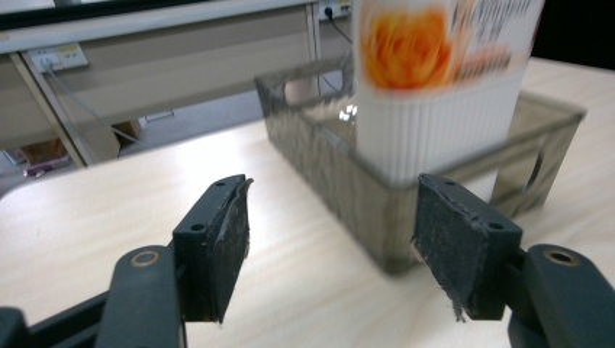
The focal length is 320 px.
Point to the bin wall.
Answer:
(341, 174)

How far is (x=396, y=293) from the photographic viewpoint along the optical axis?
0.736 feet

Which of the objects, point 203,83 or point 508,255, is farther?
point 203,83

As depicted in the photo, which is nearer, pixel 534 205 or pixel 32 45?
pixel 534 205

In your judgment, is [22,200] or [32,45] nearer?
[22,200]

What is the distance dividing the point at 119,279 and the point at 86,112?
1569 mm

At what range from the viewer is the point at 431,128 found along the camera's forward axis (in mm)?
187

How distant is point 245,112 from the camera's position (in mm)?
2211

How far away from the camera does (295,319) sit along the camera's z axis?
20.8 centimetres

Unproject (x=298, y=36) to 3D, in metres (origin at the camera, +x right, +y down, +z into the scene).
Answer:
(-0.046, -0.657, 1.501)

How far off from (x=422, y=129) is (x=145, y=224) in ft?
0.82

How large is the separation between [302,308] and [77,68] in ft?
4.77

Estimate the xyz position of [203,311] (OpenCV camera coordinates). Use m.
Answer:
(-0.025, 0.033, 0.075)

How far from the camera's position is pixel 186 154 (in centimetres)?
38.9

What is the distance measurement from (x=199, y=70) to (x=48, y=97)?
587 millimetres

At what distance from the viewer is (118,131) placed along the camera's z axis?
1808 millimetres

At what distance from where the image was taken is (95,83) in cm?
127.8

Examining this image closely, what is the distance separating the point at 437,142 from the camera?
19.5cm
